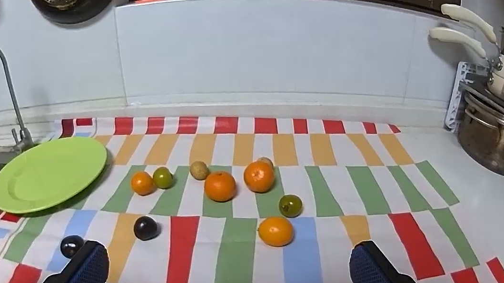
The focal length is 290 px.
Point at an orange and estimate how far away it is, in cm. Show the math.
Location: (218, 185)
Endpoints: (204, 186), (235, 186)
Size in pixels = 235 − 204 = 31 px
Actual size ≈ 4.0 cm
Depth = focal length × actual size / size in pixels = 290 × 4.0 / 31 = 37.4 cm
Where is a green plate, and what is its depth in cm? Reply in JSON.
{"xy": [54, 170], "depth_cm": 43.7}
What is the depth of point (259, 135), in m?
0.533
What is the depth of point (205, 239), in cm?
32.1
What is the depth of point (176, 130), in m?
0.555
